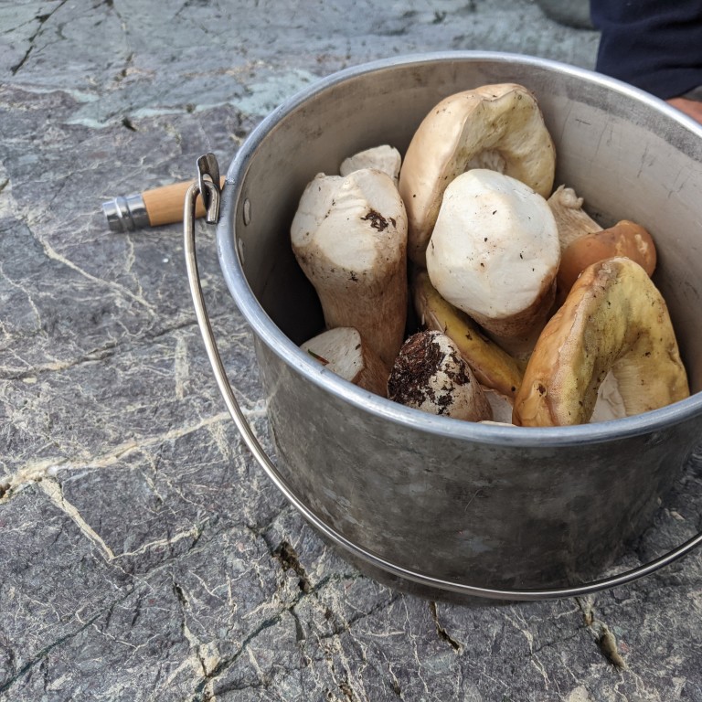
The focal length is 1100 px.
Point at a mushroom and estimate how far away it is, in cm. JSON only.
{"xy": [356, 255], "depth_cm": 42.3}
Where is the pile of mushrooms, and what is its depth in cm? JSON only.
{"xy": [483, 277], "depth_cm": 41.6}
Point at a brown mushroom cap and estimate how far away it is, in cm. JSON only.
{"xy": [473, 145], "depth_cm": 44.5}
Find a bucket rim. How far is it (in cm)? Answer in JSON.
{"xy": [478, 429], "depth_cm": 32.5}
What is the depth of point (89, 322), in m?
0.51
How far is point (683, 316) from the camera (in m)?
0.48
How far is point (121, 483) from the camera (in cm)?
45.5
